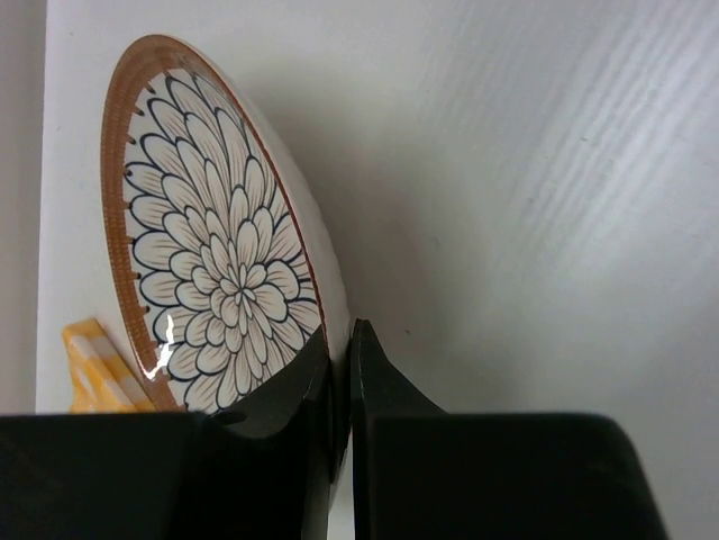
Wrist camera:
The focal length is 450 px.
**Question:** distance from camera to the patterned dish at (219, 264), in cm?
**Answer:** 21.4

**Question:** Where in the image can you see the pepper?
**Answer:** Pepper not visible.

